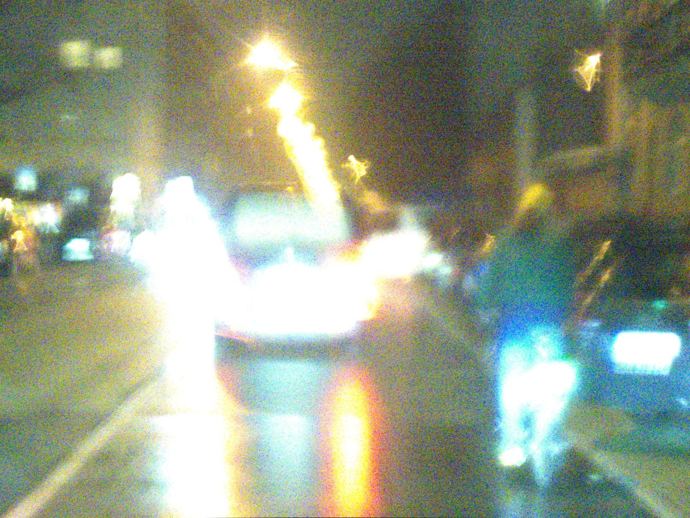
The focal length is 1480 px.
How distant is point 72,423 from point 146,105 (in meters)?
67.4

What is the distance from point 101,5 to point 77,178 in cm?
1439

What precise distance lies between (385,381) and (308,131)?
47.6 meters

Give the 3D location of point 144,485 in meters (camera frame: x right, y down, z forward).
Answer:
(-1.21, 1.36, 8.92)

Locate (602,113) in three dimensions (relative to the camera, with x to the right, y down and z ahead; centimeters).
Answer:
(810, -454, 4659)

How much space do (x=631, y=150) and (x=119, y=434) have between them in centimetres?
3554

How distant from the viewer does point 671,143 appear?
3632 cm

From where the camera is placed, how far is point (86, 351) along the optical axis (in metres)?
17.2

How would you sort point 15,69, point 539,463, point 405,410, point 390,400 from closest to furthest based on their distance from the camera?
point 539,463
point 405,410
point 390,400
point 15,69

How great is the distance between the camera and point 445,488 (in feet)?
29.1

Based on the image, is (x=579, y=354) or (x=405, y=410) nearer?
(x=579, y=354)

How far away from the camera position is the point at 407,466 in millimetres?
9168

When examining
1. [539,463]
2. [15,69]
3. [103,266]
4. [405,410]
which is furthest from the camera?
[15,69]

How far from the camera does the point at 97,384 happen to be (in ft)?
44.6

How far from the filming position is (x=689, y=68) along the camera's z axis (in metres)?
31.0

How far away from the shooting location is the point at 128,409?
11.9m

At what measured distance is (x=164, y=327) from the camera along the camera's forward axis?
20.6 meters

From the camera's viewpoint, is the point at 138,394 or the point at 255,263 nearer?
the point at 138,394

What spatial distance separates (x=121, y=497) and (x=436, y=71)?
6422 cm

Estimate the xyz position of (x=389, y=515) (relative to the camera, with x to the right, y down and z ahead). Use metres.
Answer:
(0.23, 1.35, 7.84)

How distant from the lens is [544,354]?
29.2 ft

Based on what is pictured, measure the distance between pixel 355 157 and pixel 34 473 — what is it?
5344cm

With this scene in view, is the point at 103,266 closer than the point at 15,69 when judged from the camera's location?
Yes
